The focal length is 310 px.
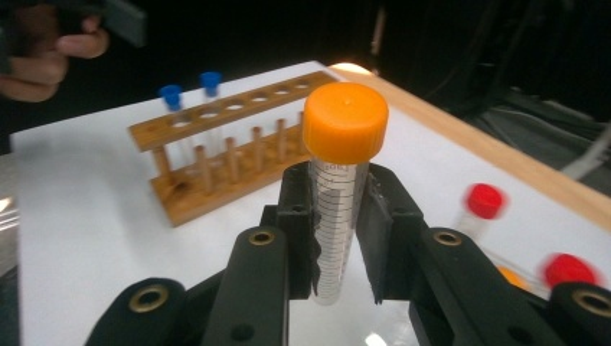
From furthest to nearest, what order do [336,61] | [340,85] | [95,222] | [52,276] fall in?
[336,61] > [95,222] > [52,276] > [340,85]

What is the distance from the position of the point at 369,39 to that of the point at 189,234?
1.494 metres

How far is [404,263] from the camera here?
0.257 ft

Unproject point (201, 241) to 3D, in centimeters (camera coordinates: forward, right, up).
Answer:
(30.2, -10.0, -6.5)

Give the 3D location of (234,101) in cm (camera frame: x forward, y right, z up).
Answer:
(34.1, -7.6, 7.9)

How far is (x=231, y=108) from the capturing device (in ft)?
1.107

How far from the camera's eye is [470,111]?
1.650m

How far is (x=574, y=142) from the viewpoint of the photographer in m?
1.588

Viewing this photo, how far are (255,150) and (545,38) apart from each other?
2.085 meters

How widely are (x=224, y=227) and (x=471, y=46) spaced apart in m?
1.413

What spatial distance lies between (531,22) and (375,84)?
112.8cm

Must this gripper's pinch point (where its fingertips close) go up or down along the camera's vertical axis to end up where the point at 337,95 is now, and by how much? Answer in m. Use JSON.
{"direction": "up", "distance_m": 0.025}

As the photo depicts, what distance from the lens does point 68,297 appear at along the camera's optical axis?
0.837 ft

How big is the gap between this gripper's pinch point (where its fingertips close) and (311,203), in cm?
2.9

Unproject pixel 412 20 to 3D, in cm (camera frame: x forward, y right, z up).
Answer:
(138.5, 48.4, 68.1)

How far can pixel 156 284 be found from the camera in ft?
0.198

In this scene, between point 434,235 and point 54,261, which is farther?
point 54,261

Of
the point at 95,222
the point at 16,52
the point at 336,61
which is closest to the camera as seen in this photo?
the point at 16,52

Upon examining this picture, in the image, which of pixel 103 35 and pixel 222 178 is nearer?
pixel 103 35

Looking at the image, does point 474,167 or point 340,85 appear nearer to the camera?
point 340,85

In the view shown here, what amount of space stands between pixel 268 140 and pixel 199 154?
0.126m

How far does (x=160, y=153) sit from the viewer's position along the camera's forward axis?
30.3 centimetres

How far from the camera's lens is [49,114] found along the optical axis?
3.290 feet

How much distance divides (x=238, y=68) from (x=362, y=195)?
1343 millimetres

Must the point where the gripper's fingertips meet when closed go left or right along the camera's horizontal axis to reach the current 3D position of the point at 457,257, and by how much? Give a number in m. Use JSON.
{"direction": "right", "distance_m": 0.022}

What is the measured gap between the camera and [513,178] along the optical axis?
391mm

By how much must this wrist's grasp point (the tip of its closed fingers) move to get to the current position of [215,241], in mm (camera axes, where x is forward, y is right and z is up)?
(190, -95, -57)
